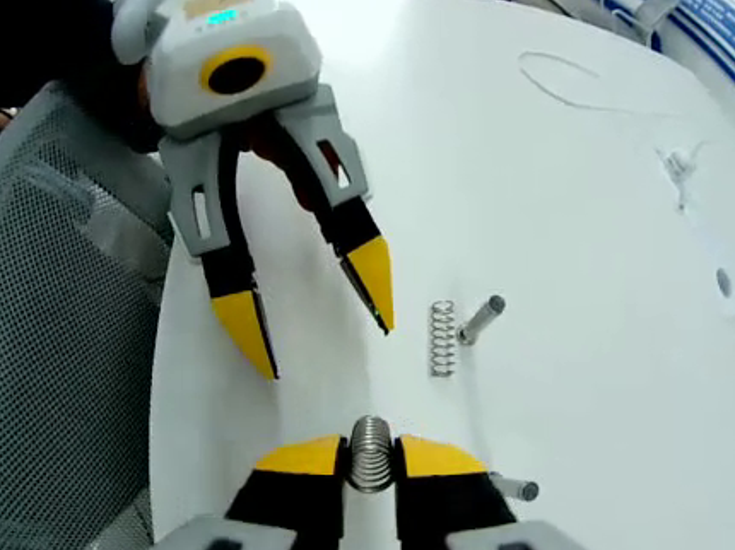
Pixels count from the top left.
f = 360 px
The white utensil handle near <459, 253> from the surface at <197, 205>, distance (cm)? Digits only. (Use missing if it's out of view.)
missing

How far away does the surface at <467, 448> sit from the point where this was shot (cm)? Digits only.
21.1

